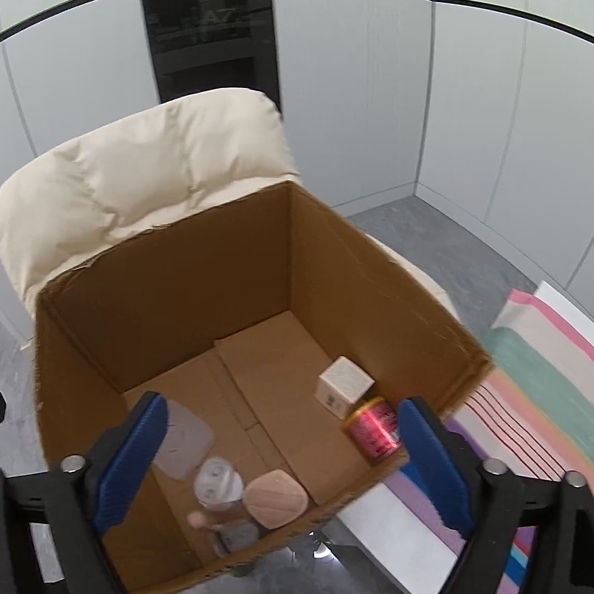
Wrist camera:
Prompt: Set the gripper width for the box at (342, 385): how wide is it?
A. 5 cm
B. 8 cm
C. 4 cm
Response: A. 5 cm

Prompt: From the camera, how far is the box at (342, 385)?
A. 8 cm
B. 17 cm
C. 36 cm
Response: C. 36 cm

